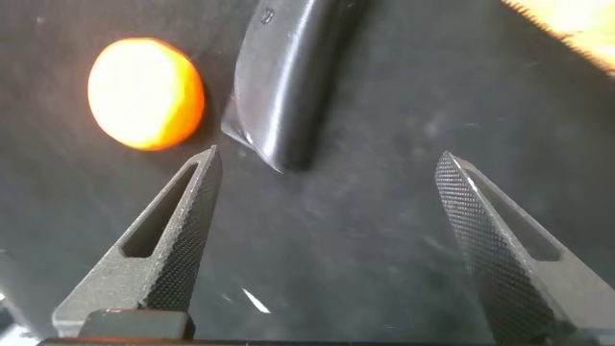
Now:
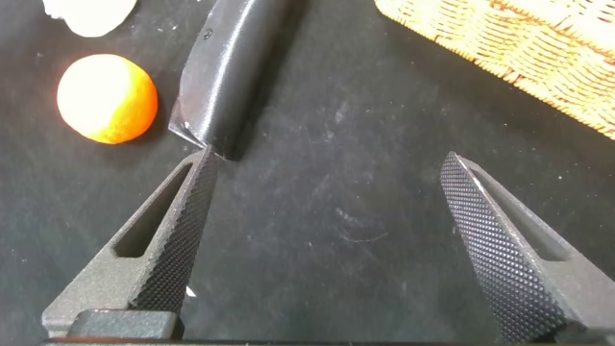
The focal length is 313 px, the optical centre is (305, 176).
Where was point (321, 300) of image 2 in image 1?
[404, 325]
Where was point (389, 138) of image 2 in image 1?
[492, 158]
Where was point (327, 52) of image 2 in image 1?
[418, 40]
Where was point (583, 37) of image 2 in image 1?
out of view
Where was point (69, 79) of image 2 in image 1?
[100, 78]
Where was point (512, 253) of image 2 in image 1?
on the gripper
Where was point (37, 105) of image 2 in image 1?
[53, 87]
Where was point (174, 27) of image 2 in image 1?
out of view
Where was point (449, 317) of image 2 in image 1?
out of view
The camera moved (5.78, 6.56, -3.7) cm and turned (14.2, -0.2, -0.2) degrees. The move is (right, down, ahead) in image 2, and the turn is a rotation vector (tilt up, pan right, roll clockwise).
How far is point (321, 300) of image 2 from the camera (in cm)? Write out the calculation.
In image 1: (404, 325)
Lens distortion: small
Without the rotation = (404, 325) rotated by (-14.2, 0.2, 0.2) degrees = (422, 436)
Shift in y = 436 - 300 = 136 px
Pixels from centre = 436 - 176 = 260 px
Depth = (focal length · move down - pixels from centre · move ahead) / shift = (313 · 6.56 - 260 · (-3.7)) / 136 = (2053.28 - (-962)) / 136 = 3015.28 / 136 = 22.2 cm
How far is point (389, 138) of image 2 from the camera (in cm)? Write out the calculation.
In image 1: (492, 158)
Lens distortion: small
Without the rotation = (492, 158) rotated by (-14.2, 0.2, 0.2) degrees = (497, 237)
Shift in x = 497 - 389 = 108 px
Pixels from centre = 497 - 305 = 192 px
Depth = (focal length · move right - pixels from centre · move ahead) / shift = (313 · 5.78 - 192 · (-3.7)) / 108 = (1809.14 - (-710.4)) / 108 = 2519.54 / 108 = 23.3 cm
